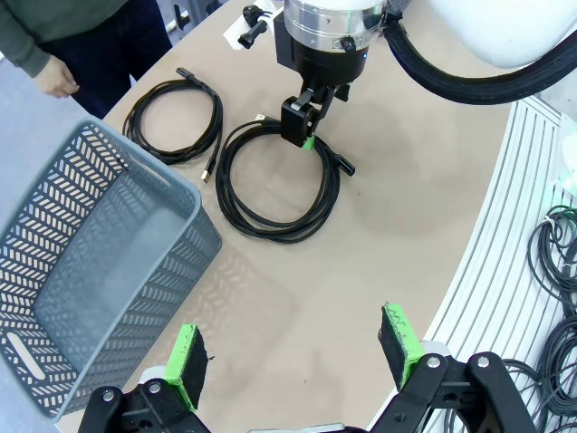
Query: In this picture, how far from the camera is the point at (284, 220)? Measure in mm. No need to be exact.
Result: Approximately 416 mm.
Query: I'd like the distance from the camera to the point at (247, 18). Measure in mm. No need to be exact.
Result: Approximately 304 mm.
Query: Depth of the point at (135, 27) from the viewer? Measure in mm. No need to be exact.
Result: Approximately 728 mm.
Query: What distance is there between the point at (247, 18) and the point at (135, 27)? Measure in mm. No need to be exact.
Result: Approximately 647 mm.
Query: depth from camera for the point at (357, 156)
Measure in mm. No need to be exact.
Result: Approximately 441 mm.
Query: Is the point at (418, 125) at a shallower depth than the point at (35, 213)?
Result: No.
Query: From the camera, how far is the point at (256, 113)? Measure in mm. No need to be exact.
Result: Approximately 474 mm.
